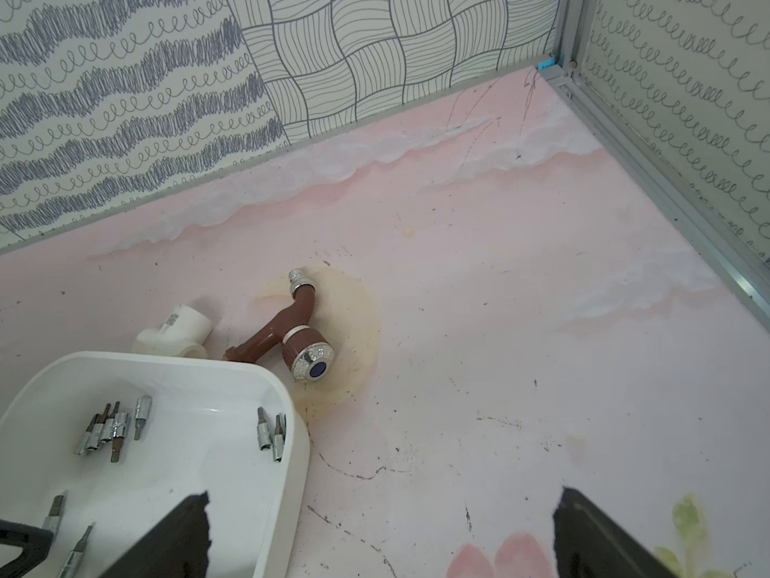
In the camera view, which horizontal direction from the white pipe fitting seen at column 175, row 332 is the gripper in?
Right.
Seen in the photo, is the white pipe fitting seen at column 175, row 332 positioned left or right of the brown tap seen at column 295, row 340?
Left.
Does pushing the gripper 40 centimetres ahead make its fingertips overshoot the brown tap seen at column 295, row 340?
Yes.
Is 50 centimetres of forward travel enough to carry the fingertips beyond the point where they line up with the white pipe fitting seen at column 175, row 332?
Yes.
